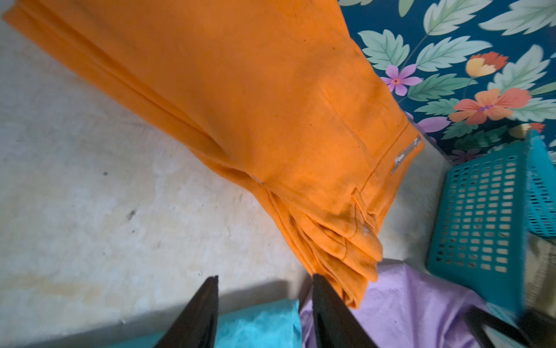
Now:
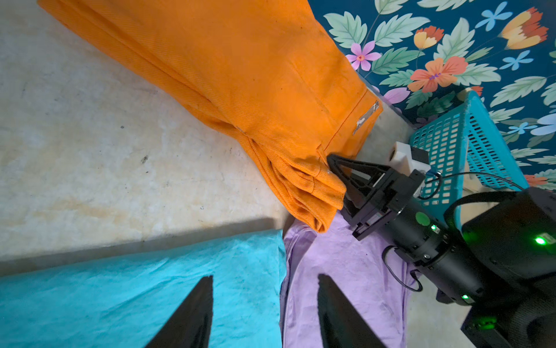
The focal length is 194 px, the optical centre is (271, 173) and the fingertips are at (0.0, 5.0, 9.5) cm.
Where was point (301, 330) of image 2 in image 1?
out of view
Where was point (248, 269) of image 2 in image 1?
out of view
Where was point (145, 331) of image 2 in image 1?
out of view
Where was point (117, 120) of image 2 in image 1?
[99, 165]
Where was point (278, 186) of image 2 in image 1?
[301, 247]
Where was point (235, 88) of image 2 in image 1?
[253, 127]
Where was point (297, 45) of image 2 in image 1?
[329, 69]
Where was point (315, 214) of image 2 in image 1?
[346, 287]
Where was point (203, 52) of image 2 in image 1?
[212, 81]
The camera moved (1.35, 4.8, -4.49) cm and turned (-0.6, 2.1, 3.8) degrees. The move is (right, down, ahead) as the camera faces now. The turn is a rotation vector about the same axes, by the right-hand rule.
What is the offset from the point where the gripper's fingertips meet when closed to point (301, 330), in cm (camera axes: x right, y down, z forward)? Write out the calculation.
Same point in image 1: out of view, so can't triangulate
Depth ≈ 22.4 cm
Right of the camera ≈ 3.5 cm
Down from the camera ≈ 16.9 cm
Offset = (right, down, depth) - fingertips = (3.5, 16.9, 22.4) - (0.0, 5.0, 9.5) = (3.5, 11.9, 12.9) cm
Between the fingers? no
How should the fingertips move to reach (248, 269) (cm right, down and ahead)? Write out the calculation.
Same point in image 1: out of view, so can't triangulate
Depth ≈ 20.4 cm
Right of the camera ≈ -2.4 cm
Down from the camera ≈ 9.4 cm
Offset = (right, down, depth) - fingertips = (-2.4, 9.4, 20.4) - (0.0, 5.0, 9.5) = (-2.4, 4.4, 10.9) cm
Between the fingers? no
